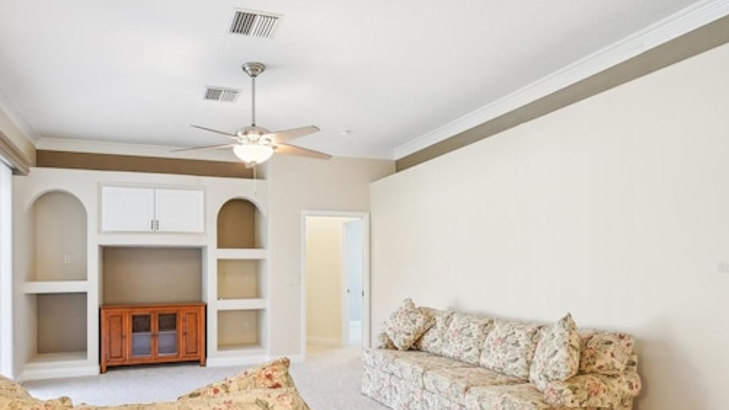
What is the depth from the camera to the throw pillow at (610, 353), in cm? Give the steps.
Edge pixels: (580, 353), (633, 353)
Physical span across the line of sight: about 33.9 cm
Apparent span = 633 - 580 = 53 px
Focal length: about 490 px
Distance = focal length * physical span / apparent span = 490 * 33.9 / 53 = 313.4 cm
